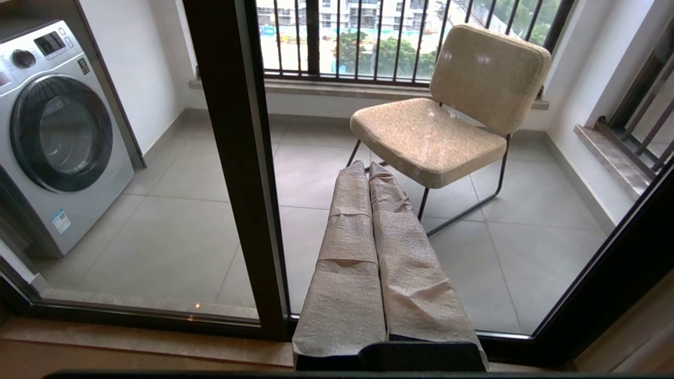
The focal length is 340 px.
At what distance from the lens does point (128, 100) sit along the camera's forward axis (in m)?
1.658

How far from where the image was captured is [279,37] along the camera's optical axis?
197.7 centimetres

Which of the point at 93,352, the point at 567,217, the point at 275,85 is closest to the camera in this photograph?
the point at 93,352

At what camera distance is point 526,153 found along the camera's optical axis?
1913mm

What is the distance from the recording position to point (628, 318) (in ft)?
2.589

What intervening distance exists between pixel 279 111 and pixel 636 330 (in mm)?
1931

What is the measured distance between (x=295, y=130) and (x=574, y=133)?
152.8cm

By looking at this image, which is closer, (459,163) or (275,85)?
(459,163)

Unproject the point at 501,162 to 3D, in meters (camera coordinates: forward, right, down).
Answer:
(1.809, 0.871, -0.210)

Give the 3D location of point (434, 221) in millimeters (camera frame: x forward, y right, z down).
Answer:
(1590, 448, 92)

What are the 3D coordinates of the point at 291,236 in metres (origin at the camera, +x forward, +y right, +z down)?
(1.544, -0.206, 0.158)

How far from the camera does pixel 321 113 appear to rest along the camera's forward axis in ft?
6.973

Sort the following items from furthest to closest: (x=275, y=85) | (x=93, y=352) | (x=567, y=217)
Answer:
(x=275, y=85), (x=567, y=217), (x=93, y=352)

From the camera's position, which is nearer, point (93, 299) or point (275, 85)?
point (93, 299)

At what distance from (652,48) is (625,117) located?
0.289m

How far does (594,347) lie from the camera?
90.6 centimetres

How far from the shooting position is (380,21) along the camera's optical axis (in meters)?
1.848

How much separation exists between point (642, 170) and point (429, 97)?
1.015 meters

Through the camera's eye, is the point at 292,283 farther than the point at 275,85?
No

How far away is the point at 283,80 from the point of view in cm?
209.9

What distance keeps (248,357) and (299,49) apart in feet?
5.453

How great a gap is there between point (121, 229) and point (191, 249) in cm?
29.2

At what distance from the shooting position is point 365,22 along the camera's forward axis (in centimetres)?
185.8
